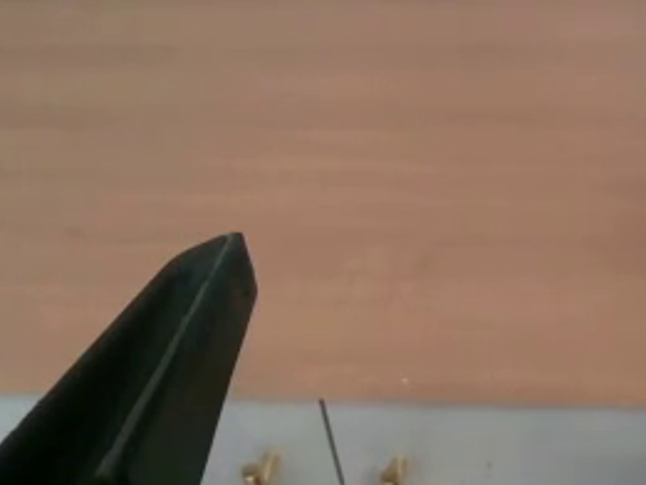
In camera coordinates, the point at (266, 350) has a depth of 16.2 inches.
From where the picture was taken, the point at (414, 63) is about 24.6 inches away.
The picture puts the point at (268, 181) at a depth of 20.7 inches.
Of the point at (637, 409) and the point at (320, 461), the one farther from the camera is the point at (320, 461).
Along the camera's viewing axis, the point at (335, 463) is 17.5 inches out.
